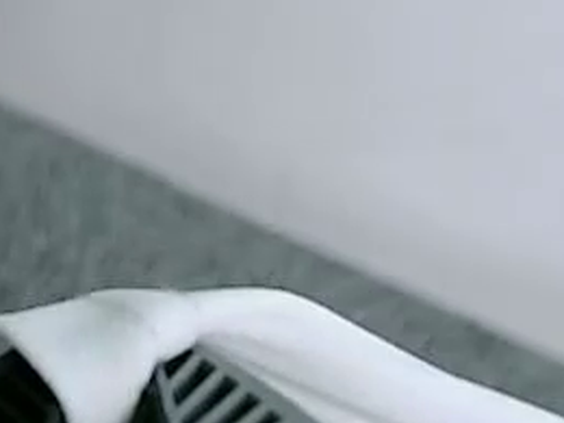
### What is the depth value of the spot at pixel (395,33)?
[A] 0.223 metres
[B] 0.354 metres
[B] 0.354 metres

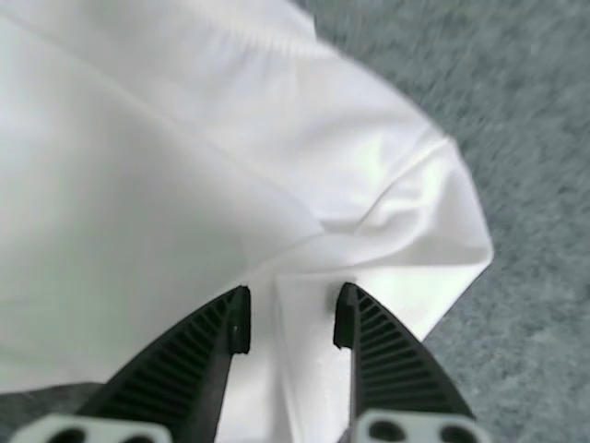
### What is the depth value of the spot at pixel (324,201)?
[A] 0.077 metres
[B] 0.147 metres
[B] 0.147 metres

